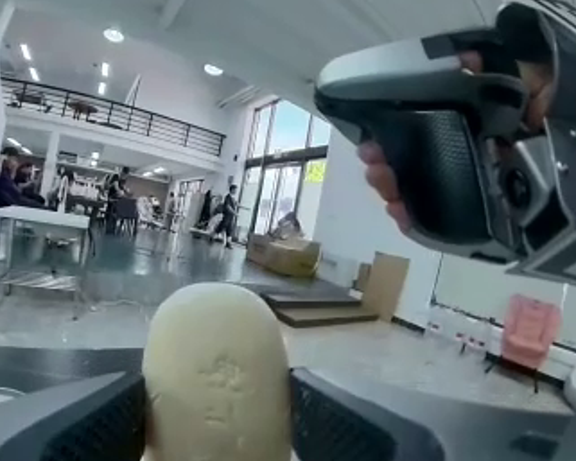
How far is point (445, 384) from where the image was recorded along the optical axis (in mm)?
2304

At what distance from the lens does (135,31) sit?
1.90 m

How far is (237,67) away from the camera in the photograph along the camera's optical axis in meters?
2.65

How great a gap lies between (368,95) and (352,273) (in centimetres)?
481.4

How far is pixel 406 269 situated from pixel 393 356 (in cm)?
169.3

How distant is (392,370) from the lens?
240.2 cm

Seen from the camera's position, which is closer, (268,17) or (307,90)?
(268,17)

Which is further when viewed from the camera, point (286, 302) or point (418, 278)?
point (418, 278)

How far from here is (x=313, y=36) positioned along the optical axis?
235.6cm

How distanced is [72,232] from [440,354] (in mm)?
4068

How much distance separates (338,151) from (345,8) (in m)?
3.46

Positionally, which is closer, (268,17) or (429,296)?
(268,17)

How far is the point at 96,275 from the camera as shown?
6.655 feet

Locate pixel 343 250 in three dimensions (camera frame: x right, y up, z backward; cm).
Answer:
(100.3, -34.9, -500.2)

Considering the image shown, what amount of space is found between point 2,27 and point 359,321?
16.975ft

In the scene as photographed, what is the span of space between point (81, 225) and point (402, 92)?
7.082 ft

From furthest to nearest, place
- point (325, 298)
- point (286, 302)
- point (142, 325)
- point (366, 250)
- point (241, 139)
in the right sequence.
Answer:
point (241, 139) > point (366, 250) > point (325, 298) > point (286, 302) > point (142, 325)

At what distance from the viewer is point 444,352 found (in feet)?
10.45

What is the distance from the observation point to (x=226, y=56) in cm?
254.8

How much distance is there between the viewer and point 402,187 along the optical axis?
0.15 meters

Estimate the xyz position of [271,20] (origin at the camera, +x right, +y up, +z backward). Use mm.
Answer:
(-43, 1905, -2164)

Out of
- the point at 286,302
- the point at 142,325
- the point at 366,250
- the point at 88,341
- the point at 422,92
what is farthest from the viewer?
the point at 366,250

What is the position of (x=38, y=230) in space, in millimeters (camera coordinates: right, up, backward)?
(-1785, 19, -1431)
